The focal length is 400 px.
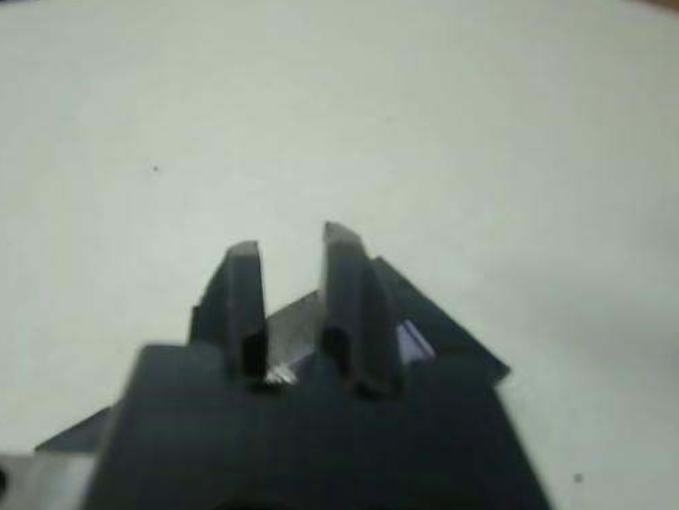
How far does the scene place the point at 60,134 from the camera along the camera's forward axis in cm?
23.5

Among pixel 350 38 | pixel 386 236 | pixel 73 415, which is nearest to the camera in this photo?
pixel 73 415

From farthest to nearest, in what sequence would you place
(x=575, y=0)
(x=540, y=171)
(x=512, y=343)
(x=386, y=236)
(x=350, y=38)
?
(x=575, y=0), (x=350, y=38), (x=540, y=171), (x=386, y=236), (x=512, y=343)

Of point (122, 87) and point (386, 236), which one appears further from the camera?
point (122, 87)

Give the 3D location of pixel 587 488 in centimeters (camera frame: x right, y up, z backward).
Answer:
(6.8, -6.5, -11.5)

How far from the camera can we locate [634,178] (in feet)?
0.788

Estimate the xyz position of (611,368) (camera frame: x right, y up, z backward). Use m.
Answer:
(0.092, -0.039, -0.146)

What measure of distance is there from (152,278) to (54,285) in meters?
0.040

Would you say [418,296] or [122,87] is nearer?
[418,296]

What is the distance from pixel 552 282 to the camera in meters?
0.175

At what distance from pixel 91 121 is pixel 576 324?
11.33 inches

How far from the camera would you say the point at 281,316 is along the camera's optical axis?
144 mm

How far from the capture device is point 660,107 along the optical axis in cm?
30.1

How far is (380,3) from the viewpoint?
46.1 centimetres

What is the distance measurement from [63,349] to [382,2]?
1.556 ft

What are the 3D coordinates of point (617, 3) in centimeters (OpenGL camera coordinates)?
(30.9, 28.1, -49.9)

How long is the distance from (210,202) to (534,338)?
0.500 feet

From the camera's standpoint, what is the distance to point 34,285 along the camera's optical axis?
15.0 centimetres

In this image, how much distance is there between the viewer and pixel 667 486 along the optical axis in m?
0.117

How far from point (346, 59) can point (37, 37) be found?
29.8cm

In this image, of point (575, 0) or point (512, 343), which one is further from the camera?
point (575, 0)

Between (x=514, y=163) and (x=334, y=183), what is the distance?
0.338ft

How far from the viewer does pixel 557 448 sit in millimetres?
123
